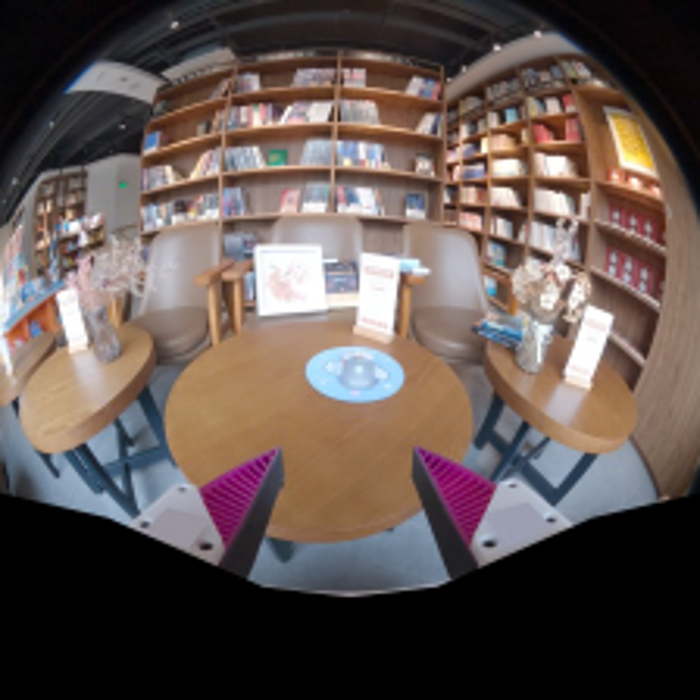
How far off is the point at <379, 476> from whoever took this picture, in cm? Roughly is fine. That's 34 centimetres.
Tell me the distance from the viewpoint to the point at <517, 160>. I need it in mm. The camera is 1882 millimetres from the point at <517, 160>.
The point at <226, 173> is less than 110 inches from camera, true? Yes
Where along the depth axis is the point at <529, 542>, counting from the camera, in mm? The camera is 53 millimetres from the point at <529, 542>.
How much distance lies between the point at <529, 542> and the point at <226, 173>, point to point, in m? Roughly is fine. Around 2.28 metres, point to point.
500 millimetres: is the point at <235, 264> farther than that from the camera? Yes
